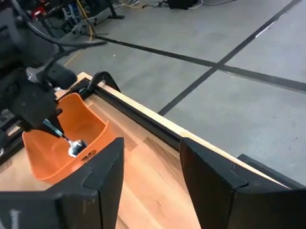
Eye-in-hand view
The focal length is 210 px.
> Along the approach vector, what's the offset from the TCP to the orange tray seen at x=88, y=128, in inches? No need to be exact. Reply in plain English.
About 13 inches, forward only.
> In the left-right direction, how far is the orange tray seen at x=88, y=128 from the fingers, in inches? No need to be exact. Reply in plain English.
Should be 5 inches to the left.
